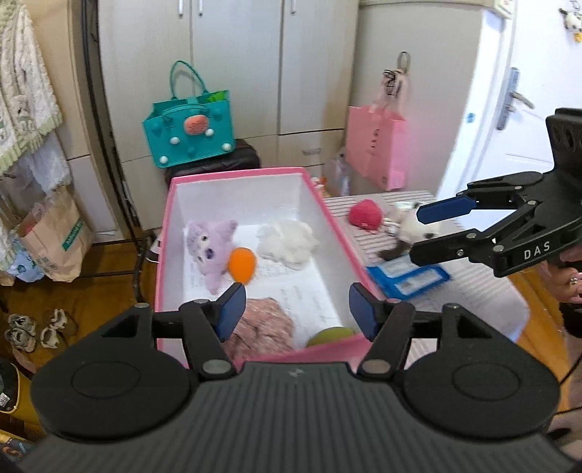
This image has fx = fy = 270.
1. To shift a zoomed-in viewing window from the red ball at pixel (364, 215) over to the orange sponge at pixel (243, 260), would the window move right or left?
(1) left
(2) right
(1) left
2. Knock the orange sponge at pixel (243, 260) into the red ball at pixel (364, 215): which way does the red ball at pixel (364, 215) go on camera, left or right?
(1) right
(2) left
(1) right
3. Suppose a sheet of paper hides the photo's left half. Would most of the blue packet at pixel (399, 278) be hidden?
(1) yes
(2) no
(2) no
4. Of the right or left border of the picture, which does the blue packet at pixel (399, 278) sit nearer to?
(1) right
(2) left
(1) right
